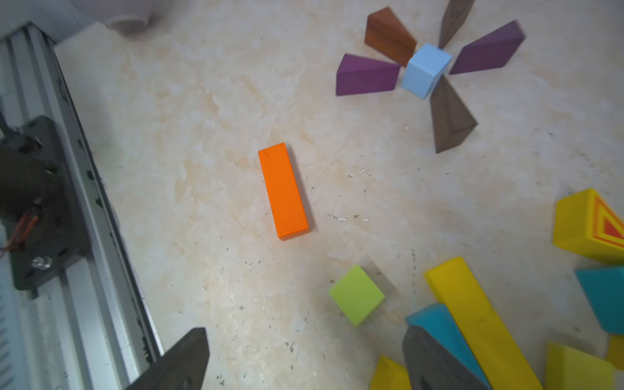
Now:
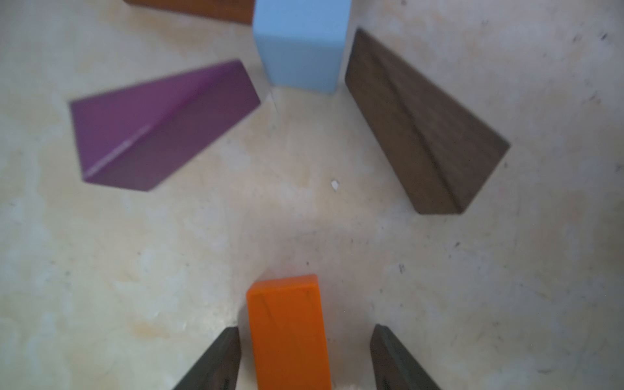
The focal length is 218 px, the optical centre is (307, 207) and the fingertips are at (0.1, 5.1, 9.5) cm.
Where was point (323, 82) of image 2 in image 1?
[421, 93]
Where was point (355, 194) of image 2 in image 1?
[413, 135]
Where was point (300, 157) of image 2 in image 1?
[398, 113]
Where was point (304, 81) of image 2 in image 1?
[414, 88]
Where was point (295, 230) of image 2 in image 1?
[382, 134]
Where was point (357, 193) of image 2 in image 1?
[414, 134]
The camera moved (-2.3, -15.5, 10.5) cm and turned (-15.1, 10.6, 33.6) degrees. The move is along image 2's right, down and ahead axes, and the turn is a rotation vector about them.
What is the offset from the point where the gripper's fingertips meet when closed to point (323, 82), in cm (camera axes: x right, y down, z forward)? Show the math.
Same point in image 1: (421, 93)
Lens distortion: small, but non-square pixels can throw off triangulation
Depth by eye ~ 9.0 cm
Right of the camera ~ 0.6 cm
Down from the camera ~ -4.8 cm
From the fingertips = (right, down, depth) - fingertips = (0.6, -4.8, 9.0) - (0.1, 5.1, 9.5) = (0.5, -9.9, -0.5) cm
Between the fingers? no
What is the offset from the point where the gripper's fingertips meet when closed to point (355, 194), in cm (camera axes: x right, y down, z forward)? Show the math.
Same point in image 1: (413, 135)
Lens distortion: small
Without the rotation = (413, 135) rotated by (15.1, -10.6, -33.6) degrees = (302, 29)
Shift in y = 29 - 194 = -165 px
Pixels from centre = 29 - 207 = -178 px
Depth = (focal length * move down - pixels from centre * move ahead) / shift = (218 * (-15.5) - (-178) * 10.5) / (-165) = (-3379 - (-1869)) / (-165) = -1510 / (-165) = 9.2 cm
Right of the camera = (x - centre x) * depth / focal length = (355 - 307) * 9.2 / 218 = 2.0 cm
Down from the camera = (y - centre y) * depth / focal length = (194 - 207) * 9.2 / 218 = -0.5 cm
From the fingertips = (right, down, depth) - fingertips = (2.0, -0.5, 9.2) - (0.1, 5.1, 9.5) = (1.9, -5.6, -0.3) cm
Between the fingers? no
